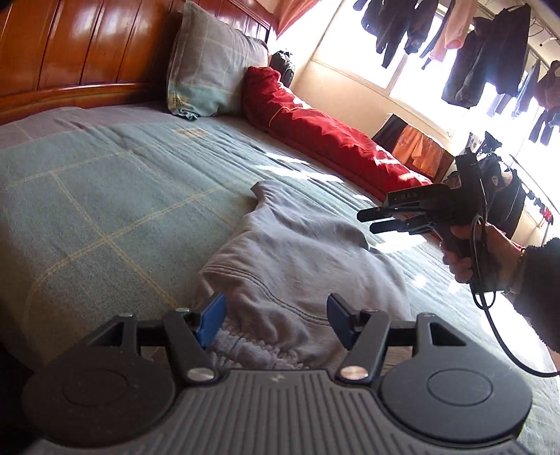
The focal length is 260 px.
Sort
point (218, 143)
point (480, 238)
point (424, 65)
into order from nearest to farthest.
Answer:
point (480, 238)
point (218, 143)
point (424, 65)

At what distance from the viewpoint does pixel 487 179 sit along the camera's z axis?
4.326 feet

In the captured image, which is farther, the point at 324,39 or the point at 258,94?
the point at 324,39

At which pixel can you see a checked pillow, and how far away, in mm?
[206, 66], 659 mm

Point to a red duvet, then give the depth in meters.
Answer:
(326, 140), 0.857 meters

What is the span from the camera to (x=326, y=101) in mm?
2225

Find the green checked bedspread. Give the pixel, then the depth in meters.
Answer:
(87, 181), 0.263 meters

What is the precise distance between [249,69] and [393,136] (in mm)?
1264

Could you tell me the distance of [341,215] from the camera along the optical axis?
0.549 metres

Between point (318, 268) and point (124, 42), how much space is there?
2.385ft

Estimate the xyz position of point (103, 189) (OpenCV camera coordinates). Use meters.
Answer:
(-0.214, -0.059, 0.268)

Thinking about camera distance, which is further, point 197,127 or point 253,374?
point 197,127

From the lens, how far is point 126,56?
1.612 ft

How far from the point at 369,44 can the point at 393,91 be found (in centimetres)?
53.0

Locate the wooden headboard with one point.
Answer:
[70,53]

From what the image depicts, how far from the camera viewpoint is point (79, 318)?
5.93 inches

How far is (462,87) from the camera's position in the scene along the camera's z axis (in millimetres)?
1395

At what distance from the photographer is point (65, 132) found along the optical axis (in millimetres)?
325

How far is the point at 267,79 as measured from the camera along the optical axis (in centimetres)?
90.1

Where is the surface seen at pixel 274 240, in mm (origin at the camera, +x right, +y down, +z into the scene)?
(-3, 4, 269)

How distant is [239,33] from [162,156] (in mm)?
748
